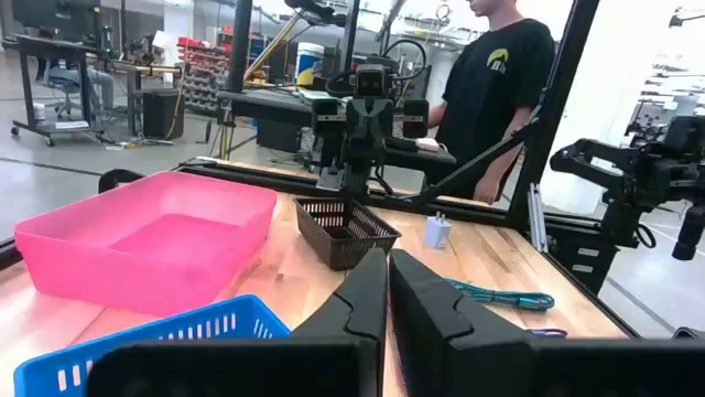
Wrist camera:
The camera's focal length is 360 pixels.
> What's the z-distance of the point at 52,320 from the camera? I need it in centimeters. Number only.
34.3
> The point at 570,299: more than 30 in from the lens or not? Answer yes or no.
No
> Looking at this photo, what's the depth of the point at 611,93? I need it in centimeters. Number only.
289.4
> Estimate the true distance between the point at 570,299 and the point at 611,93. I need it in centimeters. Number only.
309.0
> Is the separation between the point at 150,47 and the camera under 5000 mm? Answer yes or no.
Yes
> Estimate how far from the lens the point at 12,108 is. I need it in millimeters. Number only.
3389
